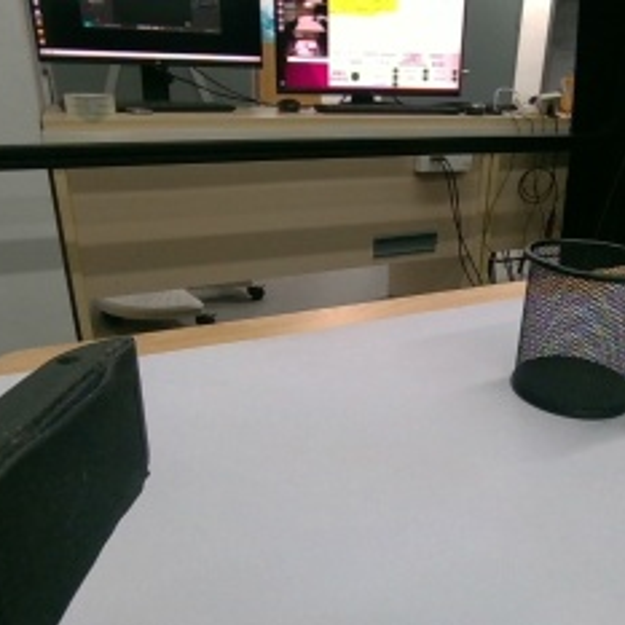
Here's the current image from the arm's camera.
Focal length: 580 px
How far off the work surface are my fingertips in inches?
5.7

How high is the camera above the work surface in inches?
7.5

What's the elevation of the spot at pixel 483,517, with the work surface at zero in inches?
0.0

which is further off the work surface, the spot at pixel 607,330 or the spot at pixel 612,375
spot at pixel 607,330

